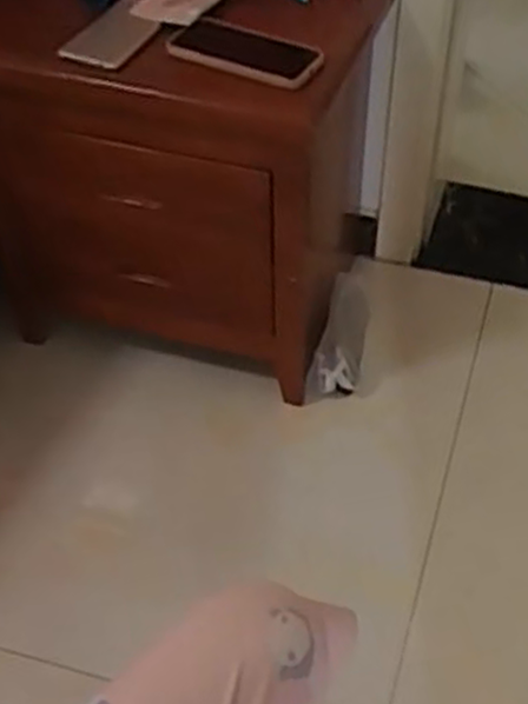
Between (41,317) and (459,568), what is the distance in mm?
677

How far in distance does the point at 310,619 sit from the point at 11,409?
715 millimetres

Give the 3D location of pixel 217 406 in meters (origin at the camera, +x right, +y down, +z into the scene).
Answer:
(-0.063, 0.076, 1.242)

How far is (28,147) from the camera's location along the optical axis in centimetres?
110.4

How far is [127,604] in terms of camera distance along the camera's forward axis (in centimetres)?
105.3

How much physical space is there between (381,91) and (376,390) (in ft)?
1.360

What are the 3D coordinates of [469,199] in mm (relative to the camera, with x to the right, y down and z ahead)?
(366, -271, 1578)

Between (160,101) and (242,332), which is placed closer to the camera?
(160,101)

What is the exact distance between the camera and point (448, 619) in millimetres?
1015

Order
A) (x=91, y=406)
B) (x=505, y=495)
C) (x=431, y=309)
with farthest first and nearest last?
(x=431, y=309) > (x=91, y=406) > (x=505, y=495)

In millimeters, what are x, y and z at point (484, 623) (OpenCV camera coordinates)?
(256, 315, 1008)

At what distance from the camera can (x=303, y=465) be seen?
1.167 m

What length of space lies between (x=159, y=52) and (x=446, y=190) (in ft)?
2.399

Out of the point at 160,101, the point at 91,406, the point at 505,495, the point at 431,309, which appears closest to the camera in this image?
the point at 160,101

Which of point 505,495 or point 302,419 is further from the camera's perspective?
point 302,419

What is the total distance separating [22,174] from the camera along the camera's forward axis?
3.753ft

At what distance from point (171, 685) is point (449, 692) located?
0.539 meters

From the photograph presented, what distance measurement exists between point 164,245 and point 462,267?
2.024ft

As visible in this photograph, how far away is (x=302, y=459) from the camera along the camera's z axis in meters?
1.174

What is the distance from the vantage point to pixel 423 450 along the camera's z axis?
1.157 meters

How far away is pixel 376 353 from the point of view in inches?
50.92

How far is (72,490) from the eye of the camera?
3.761ft

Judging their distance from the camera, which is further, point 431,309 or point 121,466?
point 431,309
